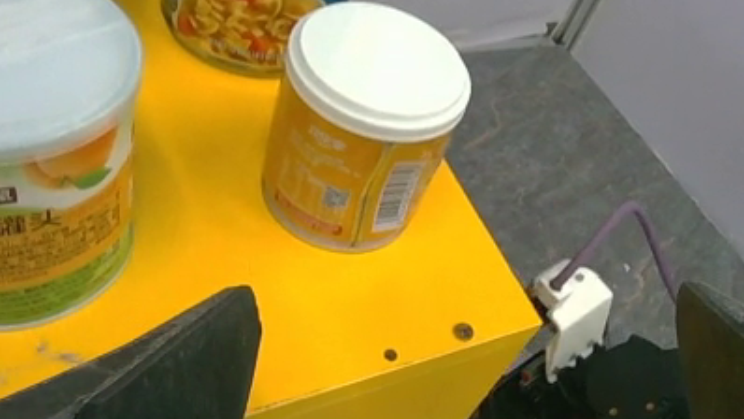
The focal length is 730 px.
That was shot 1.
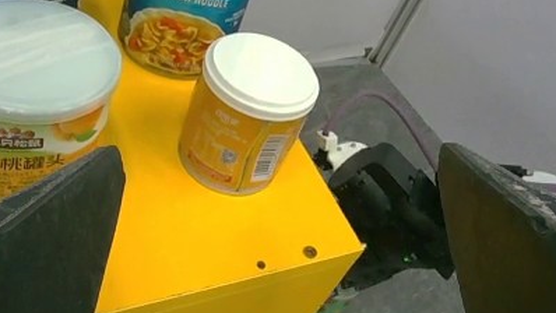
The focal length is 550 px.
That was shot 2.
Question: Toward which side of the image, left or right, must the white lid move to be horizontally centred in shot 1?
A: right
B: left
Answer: A

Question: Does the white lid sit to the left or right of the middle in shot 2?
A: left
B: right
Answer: A

